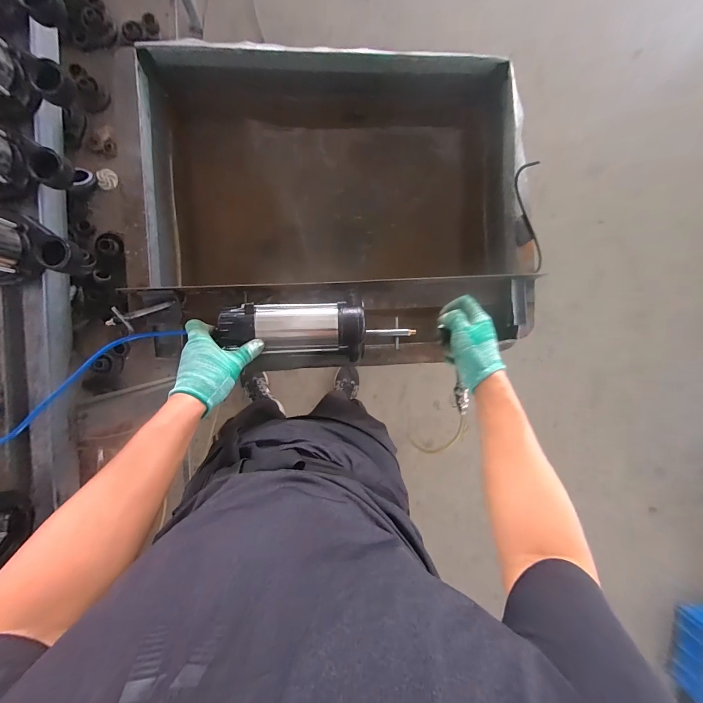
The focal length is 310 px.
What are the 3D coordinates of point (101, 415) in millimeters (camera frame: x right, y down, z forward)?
(-529, 136, 649)

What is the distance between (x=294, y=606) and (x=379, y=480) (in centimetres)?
23.1

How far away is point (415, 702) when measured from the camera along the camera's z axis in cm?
15.7

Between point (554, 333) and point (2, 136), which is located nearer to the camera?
point (2, 136)

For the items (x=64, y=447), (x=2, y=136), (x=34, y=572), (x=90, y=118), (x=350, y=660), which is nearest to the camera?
(x=350, y=660)

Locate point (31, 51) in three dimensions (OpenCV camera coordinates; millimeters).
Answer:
(-532, -499, 509)

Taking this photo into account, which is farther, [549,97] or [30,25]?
[549,97]

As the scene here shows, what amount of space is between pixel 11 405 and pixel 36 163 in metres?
0.407

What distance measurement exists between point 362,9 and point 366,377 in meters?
1.572

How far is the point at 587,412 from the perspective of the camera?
149.8 centimetres

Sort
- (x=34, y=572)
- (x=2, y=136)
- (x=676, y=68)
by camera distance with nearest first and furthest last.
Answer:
(x=34, y=572) < (x=2, y=136) < (x=676, y=68)

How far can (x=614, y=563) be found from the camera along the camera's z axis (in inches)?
62.74

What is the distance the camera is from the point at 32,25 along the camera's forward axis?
1.643ft

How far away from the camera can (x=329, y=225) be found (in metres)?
0.758

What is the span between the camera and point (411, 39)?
4.611 feet

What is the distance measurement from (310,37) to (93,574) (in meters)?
1.873

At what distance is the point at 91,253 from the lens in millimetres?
1245

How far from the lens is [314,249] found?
2.493ft

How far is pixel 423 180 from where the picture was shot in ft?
2.460

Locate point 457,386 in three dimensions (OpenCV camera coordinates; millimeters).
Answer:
(179, 59, 516)

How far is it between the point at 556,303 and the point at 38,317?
5.293 ft

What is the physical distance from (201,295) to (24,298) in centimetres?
28.7

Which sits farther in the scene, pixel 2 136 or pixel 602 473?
pixel 602 473
